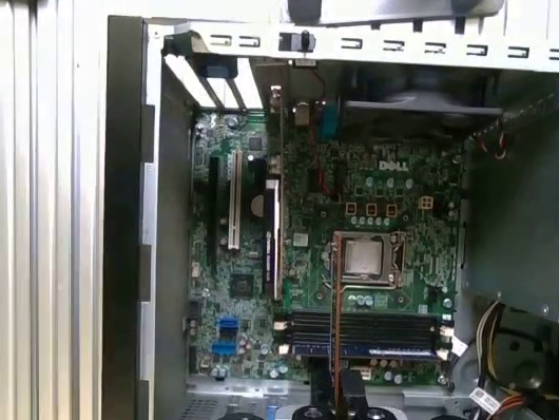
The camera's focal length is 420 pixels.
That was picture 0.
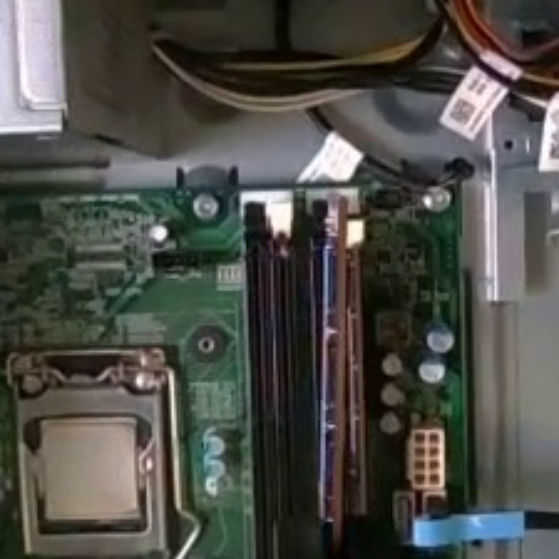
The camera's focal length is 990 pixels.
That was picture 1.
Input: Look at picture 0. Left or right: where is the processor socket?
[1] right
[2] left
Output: [1]
